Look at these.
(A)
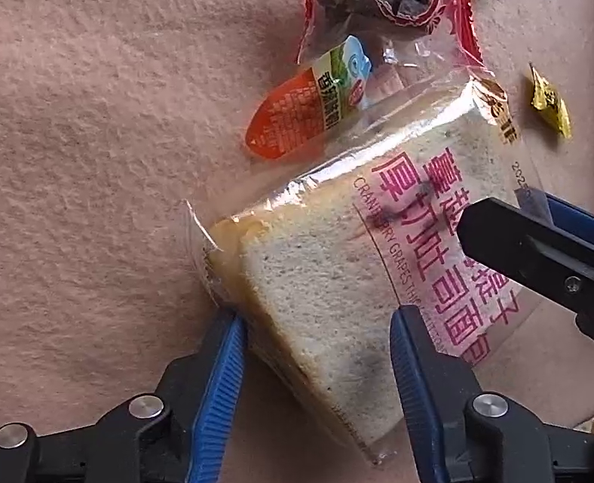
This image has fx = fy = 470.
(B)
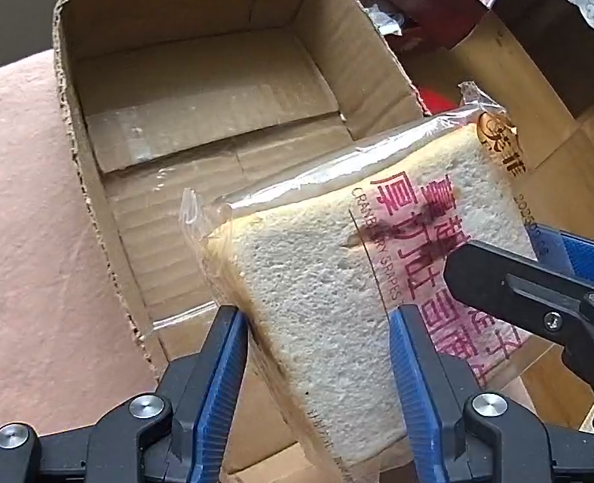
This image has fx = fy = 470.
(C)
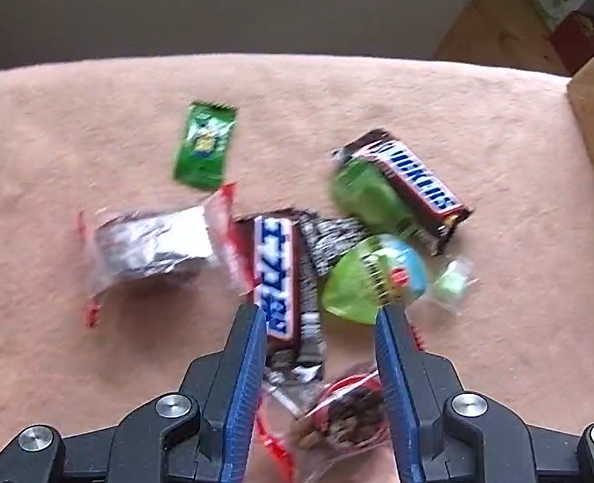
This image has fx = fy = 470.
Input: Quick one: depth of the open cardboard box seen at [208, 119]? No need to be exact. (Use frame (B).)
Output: 253 millimeters
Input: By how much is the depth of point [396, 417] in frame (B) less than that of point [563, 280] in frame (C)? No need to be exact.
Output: 134 millimeters
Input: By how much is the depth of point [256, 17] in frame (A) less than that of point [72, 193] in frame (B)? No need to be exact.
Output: 79 millimeters
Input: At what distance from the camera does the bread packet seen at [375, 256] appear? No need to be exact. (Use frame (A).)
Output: 125 millimeters
